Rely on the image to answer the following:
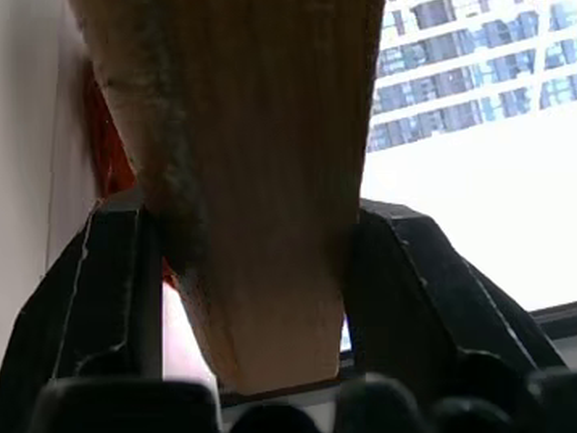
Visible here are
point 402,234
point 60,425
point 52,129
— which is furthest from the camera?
point 52,129

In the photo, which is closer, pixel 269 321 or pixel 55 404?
pixel 55 404

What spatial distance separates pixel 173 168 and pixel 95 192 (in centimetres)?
35.3

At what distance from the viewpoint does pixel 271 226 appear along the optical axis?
8.4cm

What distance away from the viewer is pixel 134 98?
6.6 centimetres

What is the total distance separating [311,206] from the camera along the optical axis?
82 millimetres

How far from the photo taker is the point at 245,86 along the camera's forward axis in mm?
66

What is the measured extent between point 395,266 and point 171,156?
0.031 metres

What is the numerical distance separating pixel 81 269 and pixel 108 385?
1.7 centimetres

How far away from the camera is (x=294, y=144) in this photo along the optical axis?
73mm

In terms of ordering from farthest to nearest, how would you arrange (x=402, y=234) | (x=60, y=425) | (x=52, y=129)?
1. (x=52, y=129)
2. (x=402, y=234)
3. (x=60, y=425)

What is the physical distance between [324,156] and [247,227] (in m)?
0.015

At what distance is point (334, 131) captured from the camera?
73 millimetres

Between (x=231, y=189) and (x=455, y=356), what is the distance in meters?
0.031

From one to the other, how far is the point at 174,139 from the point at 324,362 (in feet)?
0.245

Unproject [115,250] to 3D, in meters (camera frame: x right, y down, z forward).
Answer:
(-0.022, 0.004, 0.078)

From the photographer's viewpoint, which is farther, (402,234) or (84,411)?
(402,234)

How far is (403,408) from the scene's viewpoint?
2.56 inches

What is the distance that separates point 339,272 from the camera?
3.91 inches

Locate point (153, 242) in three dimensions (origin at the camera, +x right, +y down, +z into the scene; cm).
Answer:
(-1.9, 0.4, 8.7)

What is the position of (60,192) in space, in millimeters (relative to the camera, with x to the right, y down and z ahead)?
(-129, -14, 348)

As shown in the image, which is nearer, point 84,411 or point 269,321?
point 84,411

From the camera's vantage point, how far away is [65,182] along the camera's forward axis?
0.358 metres
